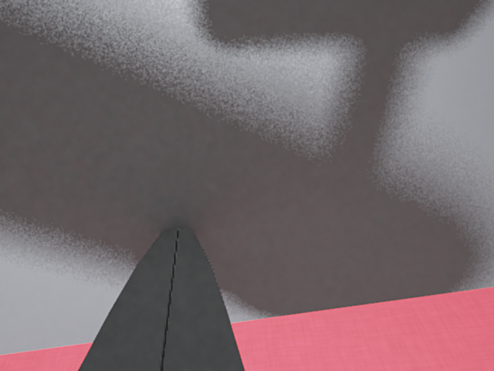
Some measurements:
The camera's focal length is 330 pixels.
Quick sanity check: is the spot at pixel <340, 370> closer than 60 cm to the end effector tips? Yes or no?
yes
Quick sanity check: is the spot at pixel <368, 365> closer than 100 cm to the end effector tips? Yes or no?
yes
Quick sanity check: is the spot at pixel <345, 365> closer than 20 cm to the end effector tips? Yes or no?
no
